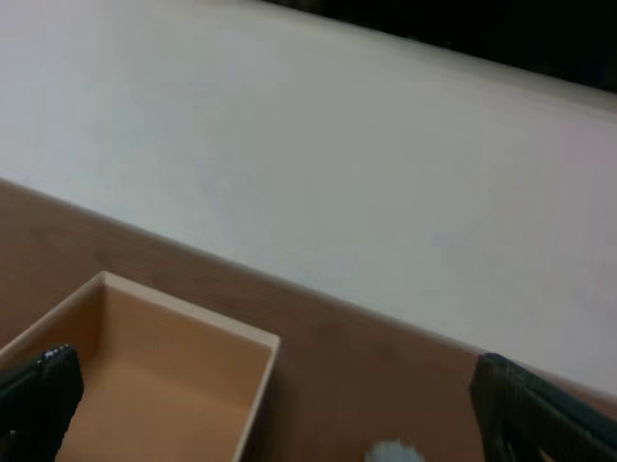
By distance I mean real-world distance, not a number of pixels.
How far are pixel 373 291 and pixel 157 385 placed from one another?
13.40 inches

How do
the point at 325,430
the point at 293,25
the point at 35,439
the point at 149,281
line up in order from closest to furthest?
1. the point at 35,439
2. the point at 325,430
3. the point at 293,25
4. the point at 149,281

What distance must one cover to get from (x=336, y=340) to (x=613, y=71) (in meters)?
0.453

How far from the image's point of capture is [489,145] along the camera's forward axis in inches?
20.83

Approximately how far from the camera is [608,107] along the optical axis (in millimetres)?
497

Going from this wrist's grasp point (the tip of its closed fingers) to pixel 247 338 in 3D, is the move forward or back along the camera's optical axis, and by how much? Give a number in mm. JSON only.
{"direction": "forward", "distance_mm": 285}

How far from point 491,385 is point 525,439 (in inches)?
0.43

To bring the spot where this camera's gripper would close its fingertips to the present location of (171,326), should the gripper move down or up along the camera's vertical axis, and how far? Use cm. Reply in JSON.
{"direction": "down", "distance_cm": 5.8}

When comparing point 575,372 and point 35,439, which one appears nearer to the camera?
point 35,439

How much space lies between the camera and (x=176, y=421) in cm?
38.6

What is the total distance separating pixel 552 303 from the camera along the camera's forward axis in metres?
0.592

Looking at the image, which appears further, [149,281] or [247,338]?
[149,281]

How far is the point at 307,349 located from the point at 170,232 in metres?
0.297

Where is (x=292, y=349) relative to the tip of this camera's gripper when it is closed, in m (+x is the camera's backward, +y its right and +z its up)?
(-0.432, -0.013, -0.115)

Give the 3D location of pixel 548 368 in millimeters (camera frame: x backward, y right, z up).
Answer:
(-631, 345, -200)

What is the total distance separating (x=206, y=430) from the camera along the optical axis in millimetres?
388

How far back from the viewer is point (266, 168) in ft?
1.937

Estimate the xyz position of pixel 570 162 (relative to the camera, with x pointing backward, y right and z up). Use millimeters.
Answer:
(-521, 310, 82)

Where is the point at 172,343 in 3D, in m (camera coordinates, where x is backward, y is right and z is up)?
(-0.402, -0.134, -0.111)

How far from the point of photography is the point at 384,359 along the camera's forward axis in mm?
563

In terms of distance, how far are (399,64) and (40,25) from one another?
20.12 inches

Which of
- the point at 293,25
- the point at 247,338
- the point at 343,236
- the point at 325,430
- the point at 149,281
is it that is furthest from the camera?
the point at 343,236

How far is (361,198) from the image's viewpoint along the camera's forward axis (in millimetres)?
583

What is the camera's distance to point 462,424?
0.500 metres

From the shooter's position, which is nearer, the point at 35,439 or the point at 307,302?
the point at 35,439

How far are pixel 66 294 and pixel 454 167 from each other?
0.511 metres

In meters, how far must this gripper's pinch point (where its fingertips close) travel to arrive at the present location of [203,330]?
0.309
